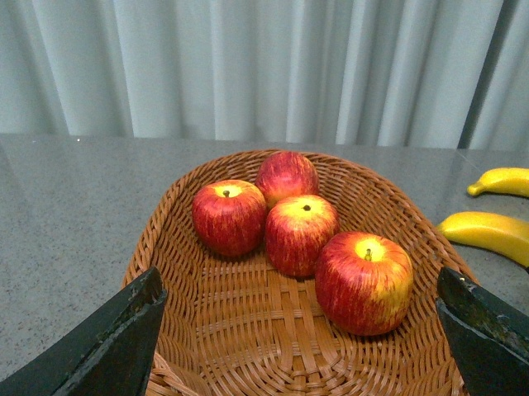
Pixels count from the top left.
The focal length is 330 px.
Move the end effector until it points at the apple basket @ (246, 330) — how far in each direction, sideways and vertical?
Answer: 2.2 centimetres to the left, 13.9 centimetres down.
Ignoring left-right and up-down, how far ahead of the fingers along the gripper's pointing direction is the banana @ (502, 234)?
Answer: 20.3 centimetres.
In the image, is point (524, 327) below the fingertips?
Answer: Yes.
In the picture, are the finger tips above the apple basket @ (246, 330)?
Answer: Yes.
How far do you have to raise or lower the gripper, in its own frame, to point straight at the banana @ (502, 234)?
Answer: 13.2 centimetres down.
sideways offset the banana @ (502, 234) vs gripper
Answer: 24.2 centimetres to the right.
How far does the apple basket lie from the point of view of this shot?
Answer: 24.9 centimetres.
